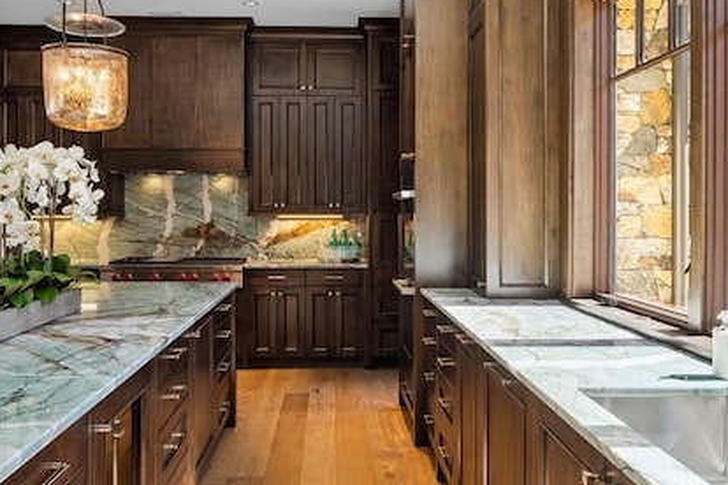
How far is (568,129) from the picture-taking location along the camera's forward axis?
3159mm

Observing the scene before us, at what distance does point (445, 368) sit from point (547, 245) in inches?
32.8

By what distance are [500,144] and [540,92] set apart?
0.34 m

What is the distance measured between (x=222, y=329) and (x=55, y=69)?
163cm

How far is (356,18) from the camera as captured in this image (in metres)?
5.44

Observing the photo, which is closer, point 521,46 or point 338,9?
point 521,46

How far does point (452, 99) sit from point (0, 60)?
170 inches

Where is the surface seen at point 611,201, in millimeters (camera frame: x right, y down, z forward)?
(1188, -202, 3119)

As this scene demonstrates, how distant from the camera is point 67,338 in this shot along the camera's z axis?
6.79 ft

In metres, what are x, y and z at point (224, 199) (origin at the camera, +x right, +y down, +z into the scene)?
(-1.33, -0.41, 6.08)

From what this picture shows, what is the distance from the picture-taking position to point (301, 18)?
17.8 feet

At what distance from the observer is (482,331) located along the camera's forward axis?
7.75 ft

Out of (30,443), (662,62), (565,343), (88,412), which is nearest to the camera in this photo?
(30,443)

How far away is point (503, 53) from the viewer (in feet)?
10.6

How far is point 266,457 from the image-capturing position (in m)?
3.59

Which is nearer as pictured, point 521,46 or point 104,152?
point 521,46

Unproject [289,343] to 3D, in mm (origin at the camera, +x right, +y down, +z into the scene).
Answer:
(-654, 877, 5638)

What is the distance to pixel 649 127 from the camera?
2.86 metres

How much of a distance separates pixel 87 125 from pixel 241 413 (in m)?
2.16

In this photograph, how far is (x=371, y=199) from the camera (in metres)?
5.63

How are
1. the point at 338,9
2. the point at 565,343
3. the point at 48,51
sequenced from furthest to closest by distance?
the point at 338,9, the point at 48,51, the point at 565,343

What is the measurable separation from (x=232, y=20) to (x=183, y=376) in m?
3.74

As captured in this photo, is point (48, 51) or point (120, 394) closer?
point (120, 394)
